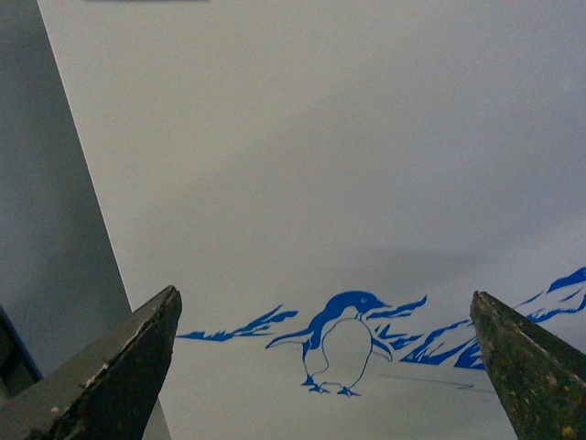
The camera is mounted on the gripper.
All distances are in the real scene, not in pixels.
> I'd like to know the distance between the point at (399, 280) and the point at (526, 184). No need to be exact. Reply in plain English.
Around 99 mm.
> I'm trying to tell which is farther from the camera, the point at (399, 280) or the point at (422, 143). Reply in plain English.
The point at (399, 280), I'd say.
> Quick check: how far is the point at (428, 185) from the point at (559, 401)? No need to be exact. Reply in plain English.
Around 163 mm.
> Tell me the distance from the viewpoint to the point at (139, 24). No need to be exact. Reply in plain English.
Roughly 195 mm.
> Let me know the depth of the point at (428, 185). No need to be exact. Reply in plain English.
The depth is 221 mm.
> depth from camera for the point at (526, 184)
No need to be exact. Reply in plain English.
It's about 215 mm away.
